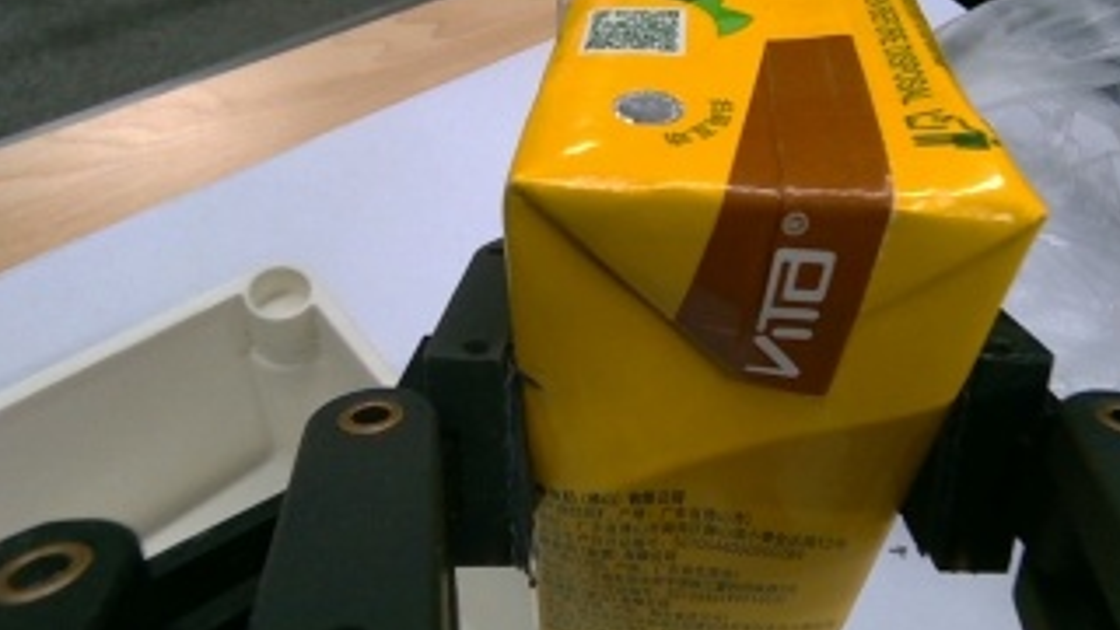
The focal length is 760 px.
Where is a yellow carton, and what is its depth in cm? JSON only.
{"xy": [775, 211], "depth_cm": 6.1}
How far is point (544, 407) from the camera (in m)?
0.077
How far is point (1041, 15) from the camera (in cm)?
39.0
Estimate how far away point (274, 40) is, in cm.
132.0
